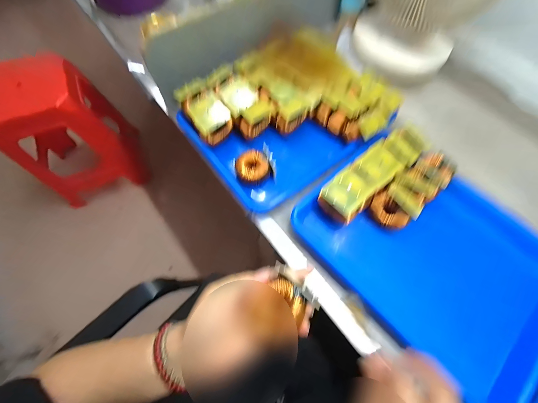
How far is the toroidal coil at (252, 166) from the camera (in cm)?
37.2
